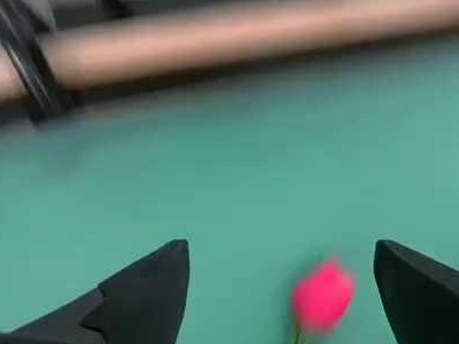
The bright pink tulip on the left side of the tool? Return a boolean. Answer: False
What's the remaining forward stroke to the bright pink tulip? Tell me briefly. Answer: Something like 12.2 cm.
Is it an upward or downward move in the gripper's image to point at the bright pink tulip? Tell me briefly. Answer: Camera frame says down.
